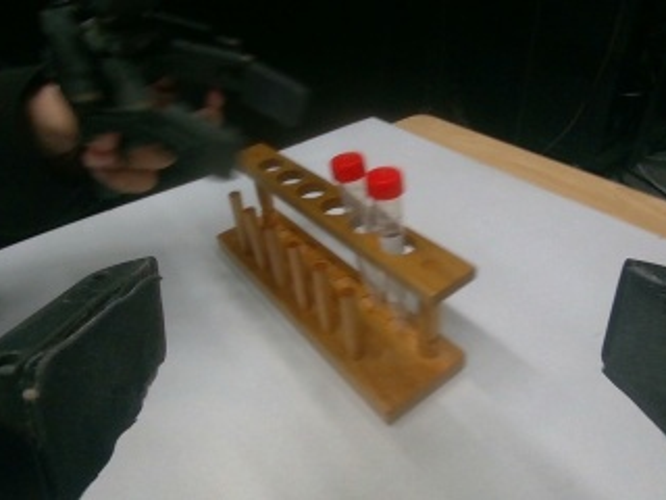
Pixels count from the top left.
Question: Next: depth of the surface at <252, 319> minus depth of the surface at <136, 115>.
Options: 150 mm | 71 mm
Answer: 150 mm

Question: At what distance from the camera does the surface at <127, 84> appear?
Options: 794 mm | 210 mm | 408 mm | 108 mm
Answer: 210 mm

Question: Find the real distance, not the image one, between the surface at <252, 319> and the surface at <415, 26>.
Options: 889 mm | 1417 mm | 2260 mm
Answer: 1417 mm

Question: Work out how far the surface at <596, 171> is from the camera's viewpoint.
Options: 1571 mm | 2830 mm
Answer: 1571 mm

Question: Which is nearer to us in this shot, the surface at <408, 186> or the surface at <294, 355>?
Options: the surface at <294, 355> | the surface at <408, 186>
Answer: the surface at <294, 355>

